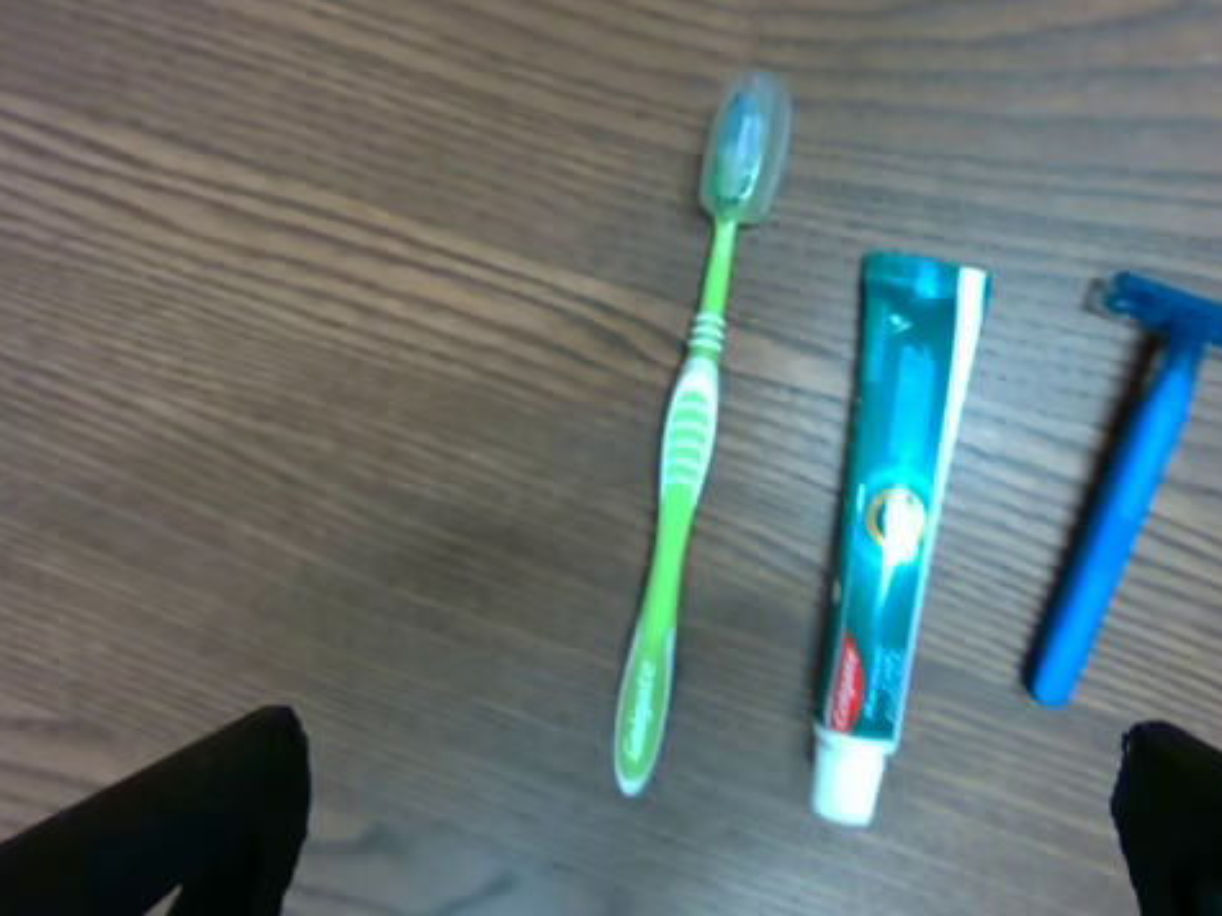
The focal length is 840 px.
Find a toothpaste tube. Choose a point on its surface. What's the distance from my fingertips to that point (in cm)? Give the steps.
Where the fingertips would meet: at (712, 751), depth ≈ 9.5 cm
Toothpaste tube: at (927, 294), depth ≈ 21.9 cm
Forward = object depth - fingertip depth = 21.9 - 9.5 = 12.4 cm
Right of the fingertips ≈ 5.5 cm
Down from the fingertips ≈ -7.6 cm
Distance = sqrt(forward^2 + right^2 + down^2) = sqrt(12.4^2 + 5.5^2 + (-7.6)^2) = 15.5 cm
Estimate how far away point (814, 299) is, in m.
0.226
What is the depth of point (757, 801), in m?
0.227
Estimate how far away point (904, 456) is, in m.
0.210
